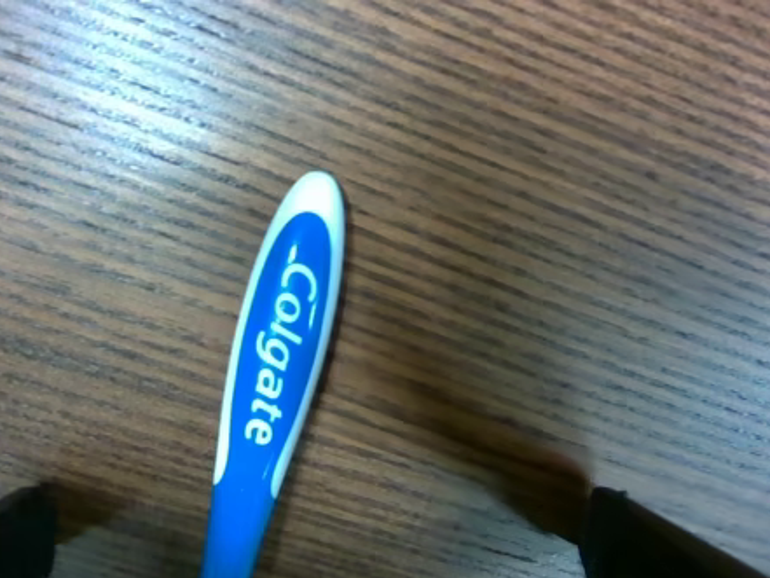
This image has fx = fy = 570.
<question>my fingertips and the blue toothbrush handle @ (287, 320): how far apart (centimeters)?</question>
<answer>About 4 centimeters</answer>
